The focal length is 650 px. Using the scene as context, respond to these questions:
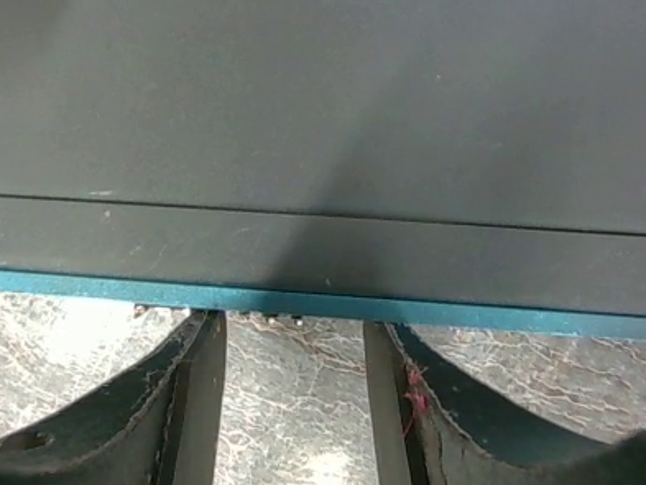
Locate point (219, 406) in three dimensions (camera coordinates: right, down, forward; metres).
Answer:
(-0.022, 0.034, 0.134)

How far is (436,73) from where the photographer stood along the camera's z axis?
121 mm

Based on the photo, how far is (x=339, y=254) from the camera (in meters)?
0.13

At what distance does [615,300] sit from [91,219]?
0.10 metres

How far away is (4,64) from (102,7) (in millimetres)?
24

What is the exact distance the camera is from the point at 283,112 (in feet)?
0.41

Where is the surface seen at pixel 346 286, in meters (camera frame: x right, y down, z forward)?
(0.005, 0.009, 0.129)

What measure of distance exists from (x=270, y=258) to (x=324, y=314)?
0.052 feet

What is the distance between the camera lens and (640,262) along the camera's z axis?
124 millimetres

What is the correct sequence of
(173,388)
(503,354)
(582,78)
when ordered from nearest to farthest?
1. (173,388)
2. (582,78)
3. (503,354)

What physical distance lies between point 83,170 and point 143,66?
24 mm

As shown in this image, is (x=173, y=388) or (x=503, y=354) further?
(x=503, y=354)

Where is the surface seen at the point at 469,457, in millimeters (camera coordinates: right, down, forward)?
(15, 21, 65)

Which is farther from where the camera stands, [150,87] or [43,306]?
[43,306]

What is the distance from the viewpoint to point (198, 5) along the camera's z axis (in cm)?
12.2

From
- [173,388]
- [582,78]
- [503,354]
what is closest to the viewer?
[173,388]

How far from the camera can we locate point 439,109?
0.12m

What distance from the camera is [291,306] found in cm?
13.0

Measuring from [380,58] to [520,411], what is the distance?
0.07m

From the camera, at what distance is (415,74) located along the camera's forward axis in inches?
4.78

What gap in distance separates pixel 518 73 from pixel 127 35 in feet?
0.25

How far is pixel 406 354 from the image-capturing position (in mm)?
110

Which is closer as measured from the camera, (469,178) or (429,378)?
(429,378)
